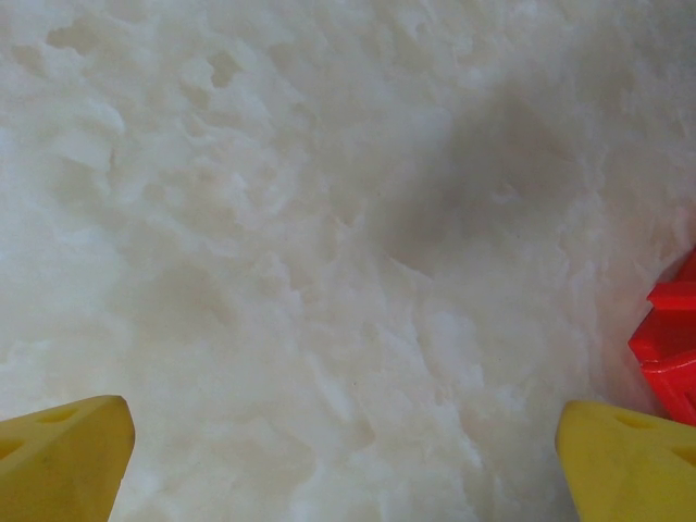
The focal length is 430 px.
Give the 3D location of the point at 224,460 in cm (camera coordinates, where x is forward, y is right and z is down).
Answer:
(14.5, -4.0, 6.7)

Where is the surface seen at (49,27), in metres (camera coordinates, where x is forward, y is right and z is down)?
(0.138, -0.095, -0.077)

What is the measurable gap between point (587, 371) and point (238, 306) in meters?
0.176

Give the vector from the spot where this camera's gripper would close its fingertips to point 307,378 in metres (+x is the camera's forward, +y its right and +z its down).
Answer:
(0.065, -0.013, 0.008)

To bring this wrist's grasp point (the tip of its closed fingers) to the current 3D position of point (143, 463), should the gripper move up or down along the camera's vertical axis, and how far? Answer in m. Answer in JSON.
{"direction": "down", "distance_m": 0.030}

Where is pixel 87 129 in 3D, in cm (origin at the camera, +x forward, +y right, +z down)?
(14.0, -8.3, -4.4)

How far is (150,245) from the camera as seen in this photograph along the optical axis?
0.144 meters

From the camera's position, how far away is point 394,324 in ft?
0.575

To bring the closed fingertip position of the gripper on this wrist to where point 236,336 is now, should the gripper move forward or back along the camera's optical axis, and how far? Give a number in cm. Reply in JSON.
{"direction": "forward", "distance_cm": 5.7}

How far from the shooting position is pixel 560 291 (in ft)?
0.695

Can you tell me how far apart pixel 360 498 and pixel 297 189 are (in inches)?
4.75

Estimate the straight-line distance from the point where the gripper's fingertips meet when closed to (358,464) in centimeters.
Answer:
8.2

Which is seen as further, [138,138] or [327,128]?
[327,128]

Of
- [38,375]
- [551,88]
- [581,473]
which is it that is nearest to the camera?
[581,473]

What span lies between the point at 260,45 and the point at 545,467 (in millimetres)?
222

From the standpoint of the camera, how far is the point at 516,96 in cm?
21.3

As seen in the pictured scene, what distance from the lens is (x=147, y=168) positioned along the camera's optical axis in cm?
14.5

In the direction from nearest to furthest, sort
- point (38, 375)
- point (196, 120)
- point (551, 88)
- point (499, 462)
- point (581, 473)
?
point (581, 473) → point (38, 375) → point (196, 120) → point (499, 462) → point (551, 88)

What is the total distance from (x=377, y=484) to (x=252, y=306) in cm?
8.5

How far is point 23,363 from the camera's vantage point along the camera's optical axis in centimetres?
12.7

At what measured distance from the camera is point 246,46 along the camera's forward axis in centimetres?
16.3

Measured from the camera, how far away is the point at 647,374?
192mm

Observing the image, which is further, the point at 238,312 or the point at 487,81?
the point at 487,81

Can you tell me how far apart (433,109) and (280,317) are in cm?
11.6

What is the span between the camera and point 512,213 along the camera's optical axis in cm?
20.5

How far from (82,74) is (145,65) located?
2.0cm

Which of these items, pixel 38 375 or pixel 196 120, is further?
pixel 196 120
